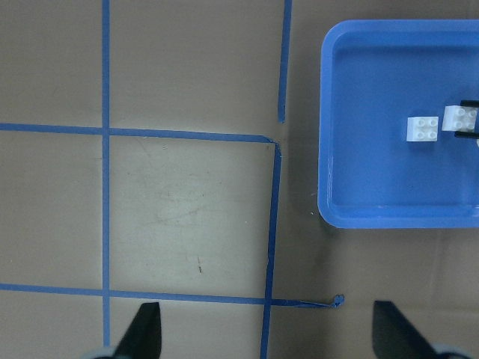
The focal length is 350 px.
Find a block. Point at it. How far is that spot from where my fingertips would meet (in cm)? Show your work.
Where the fingertips would meet: pixel (268, 305), depth ≈ 16.0 cm
Block: pixel (421, 127), depth ≈ 45.2 cm
Forward = object depth - fingertip depth = 45.2 - 16.0 = 29.2 cm
Right of the fingertips ≈ 22.2 cm
Down from the fingertips ≈ -12.6 cm
Total distance = √(forward² + right² + down²) = √(29.2² + 22.2² + (-12.6)²) = 38.8 cm
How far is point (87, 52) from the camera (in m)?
0.47
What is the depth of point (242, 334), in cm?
52.1
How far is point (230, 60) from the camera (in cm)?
46.4
